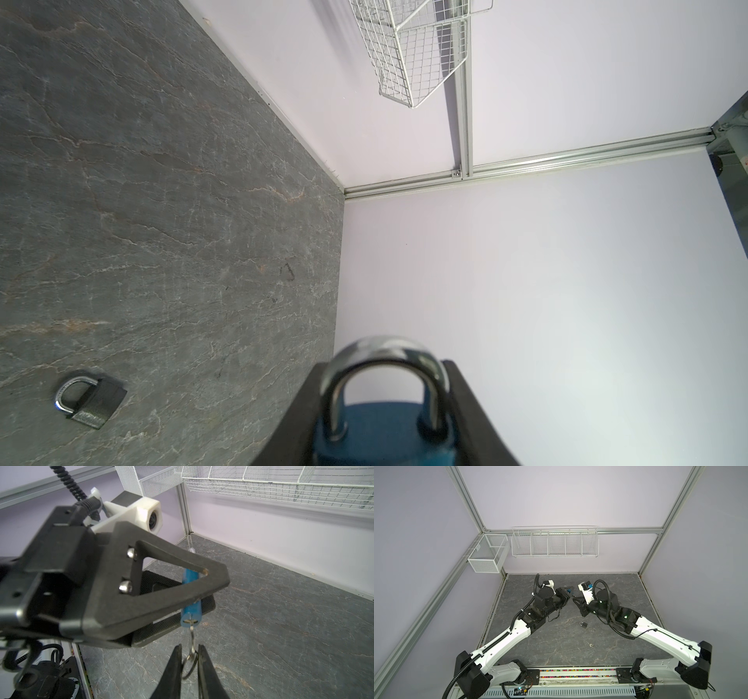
Question: Could you estimate how far the blue padlock at (381, 434) is from the camera?
Answer: about 7.2cm

Question: Distance between the blue padlock at (381, 434) and the surface at (199, 268) please
Answer: about 38.3cm

Question: From the camera's point of view, which is nearer: the surface at (199, 268) or the surface at (292, 218)?
Answer: the surface at (199, 268)

Question: Length of the straight line joining the surface at (372, 115) and the surface at (626, 138)?
Answer: about 64.1cm

Question: Which has more distance from the camera: the surface at (683, 342) or the surface at (631, 188)?
Answer: the surface at (631, 188)

Question: Compute the depth of the surface at (372, 115) in camera coordinates.
Answer: about 61.3cm

Question: Work out how far the surface at (318, 343) is from the surface at (631, 188).
Answer: about 85.9cm

